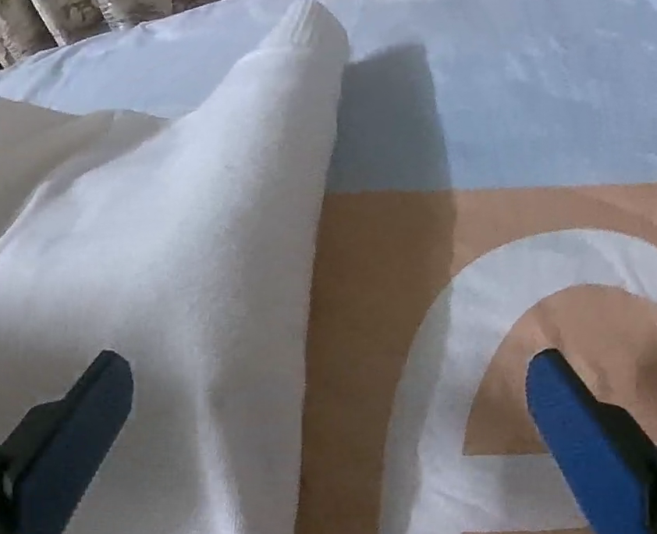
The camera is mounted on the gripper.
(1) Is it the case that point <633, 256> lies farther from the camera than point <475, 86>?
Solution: No
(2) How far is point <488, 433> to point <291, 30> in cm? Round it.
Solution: About 20 cm
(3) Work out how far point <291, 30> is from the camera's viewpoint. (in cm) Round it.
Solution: About 22 cm
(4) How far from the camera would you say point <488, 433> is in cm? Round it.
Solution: About 15 cm
